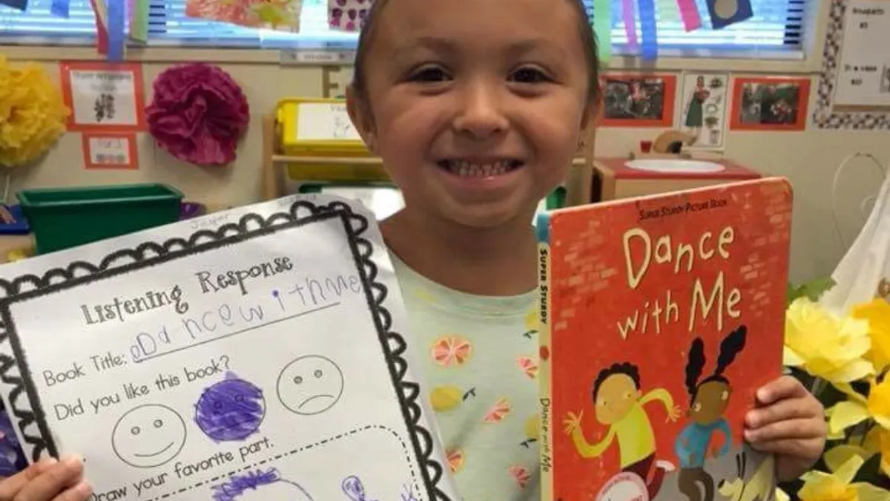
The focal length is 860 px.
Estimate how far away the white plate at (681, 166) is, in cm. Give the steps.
Edge pixels: (625, 166), (724, 166)
Physical span ~ 21.1 cm
Span in pixels = 724 - 625 = 99 px
Distance = focal length * physical span / span in pixels = 860 * 21.1 / 99 = 183.3 cm
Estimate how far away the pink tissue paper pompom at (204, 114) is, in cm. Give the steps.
Edge pixels: (145, 114), (249, 114)
Physical span ~ 23.2 cm
Span in pixels = 249 - 145 = 104 px
Distance = focal length * physical span / span in pixels = 860 * 23.2 / 104 = 191.8 cm
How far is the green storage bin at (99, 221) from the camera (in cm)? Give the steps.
Edge pixels: (27, 223), (176, 189)
Physical span ~ 23.5 cm
Span in pixels = sqrt((176 - 27)**2 + (223 - 189)**2) = 153 px
Distance = focal length * physical span / span in pixels = 860 * 23.5 / 153 = 132.1 cm
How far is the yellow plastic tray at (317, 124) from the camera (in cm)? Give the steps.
Edge pixels: (278, 139), (362, 140)
Physical span ~ 17.6 cm
Span in pixels = sqrt((362 - 278)**2 + (140 - 139)**2) = 84 px
Distance = focal length * physical span / span in pixels = 860 * 17.6 / 84 = 180.2 cm
